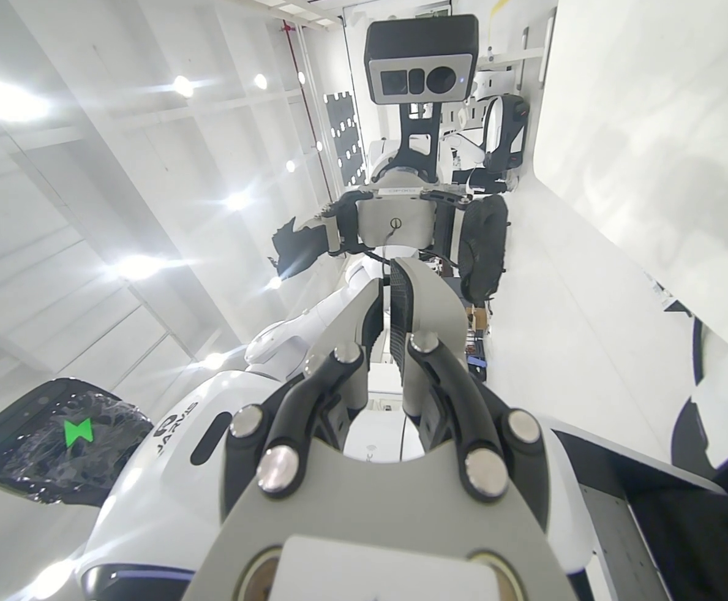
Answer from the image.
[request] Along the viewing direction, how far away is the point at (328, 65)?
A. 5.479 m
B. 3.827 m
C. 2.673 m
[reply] A.
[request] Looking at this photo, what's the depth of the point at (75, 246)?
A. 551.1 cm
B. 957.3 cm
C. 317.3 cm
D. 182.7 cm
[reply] C.
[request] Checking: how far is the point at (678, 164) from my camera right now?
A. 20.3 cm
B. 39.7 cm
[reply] A.
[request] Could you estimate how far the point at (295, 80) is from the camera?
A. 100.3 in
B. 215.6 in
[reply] B.
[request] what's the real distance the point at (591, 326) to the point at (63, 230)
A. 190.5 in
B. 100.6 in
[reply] A.
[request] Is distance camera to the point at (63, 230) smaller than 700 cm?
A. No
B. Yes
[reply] B.
